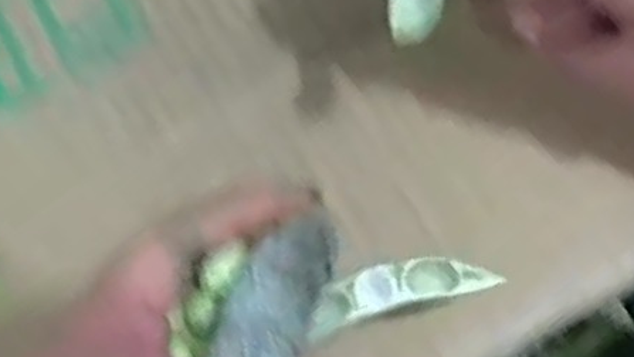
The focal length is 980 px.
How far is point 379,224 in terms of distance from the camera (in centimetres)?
32.1

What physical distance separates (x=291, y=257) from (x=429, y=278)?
0.140ft

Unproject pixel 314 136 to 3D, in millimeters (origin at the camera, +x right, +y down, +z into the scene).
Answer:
(-1, -14, 334)

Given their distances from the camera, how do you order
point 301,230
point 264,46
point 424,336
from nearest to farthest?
point 301,230 → point 424,336 → point 264,46

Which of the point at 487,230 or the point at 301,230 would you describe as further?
the point at 487,230

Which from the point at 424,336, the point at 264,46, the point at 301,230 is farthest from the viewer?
the point at 264,46

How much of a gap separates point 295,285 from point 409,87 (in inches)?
4.22

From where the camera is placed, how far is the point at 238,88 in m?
0.34

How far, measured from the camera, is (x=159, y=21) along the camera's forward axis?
347 mm

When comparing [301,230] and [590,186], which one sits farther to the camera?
[590,186]

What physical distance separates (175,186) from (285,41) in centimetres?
6.5

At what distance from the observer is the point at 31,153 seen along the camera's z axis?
0.33 m

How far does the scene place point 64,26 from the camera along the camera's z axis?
34.4 centimetres

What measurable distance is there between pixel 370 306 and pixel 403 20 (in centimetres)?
8.0

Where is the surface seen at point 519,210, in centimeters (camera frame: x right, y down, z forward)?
(6.5, 1.0, 32.1)

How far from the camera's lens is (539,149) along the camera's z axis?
32.8cm

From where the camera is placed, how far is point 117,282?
24.7 centimetres

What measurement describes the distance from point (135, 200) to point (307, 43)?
81 millimetres

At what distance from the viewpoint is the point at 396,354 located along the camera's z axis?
1.007 ft

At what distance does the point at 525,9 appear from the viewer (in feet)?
0.91

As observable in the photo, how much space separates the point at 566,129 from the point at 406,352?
0.09 meters

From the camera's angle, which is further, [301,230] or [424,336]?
[424,336]

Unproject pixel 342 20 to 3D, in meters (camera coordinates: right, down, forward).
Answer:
(0.009, -0.055, 0.346)
